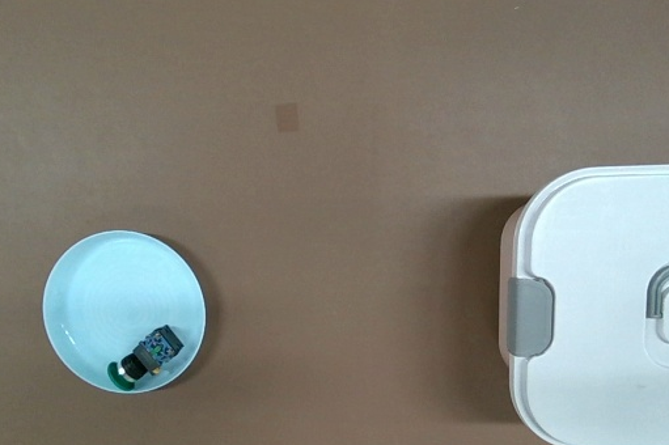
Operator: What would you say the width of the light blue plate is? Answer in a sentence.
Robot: It's about 7.4 inches across.
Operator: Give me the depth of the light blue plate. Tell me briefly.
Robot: Around 22.8 inches.
